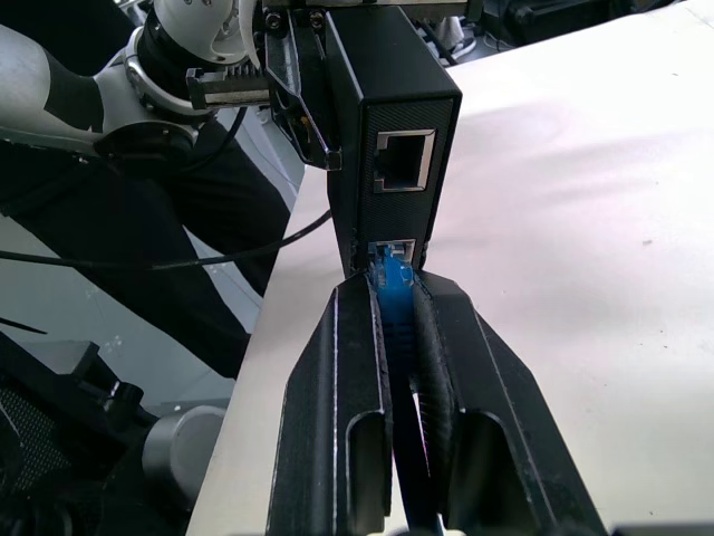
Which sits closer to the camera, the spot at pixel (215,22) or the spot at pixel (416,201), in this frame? the spot at pixel (416,201)
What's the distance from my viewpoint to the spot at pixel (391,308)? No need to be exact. 86 millimetres
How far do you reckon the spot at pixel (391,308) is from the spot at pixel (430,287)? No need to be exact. 9 millimetres
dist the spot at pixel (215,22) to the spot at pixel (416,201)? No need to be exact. 196 millimetres
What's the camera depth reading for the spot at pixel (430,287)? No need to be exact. 84 millimetres
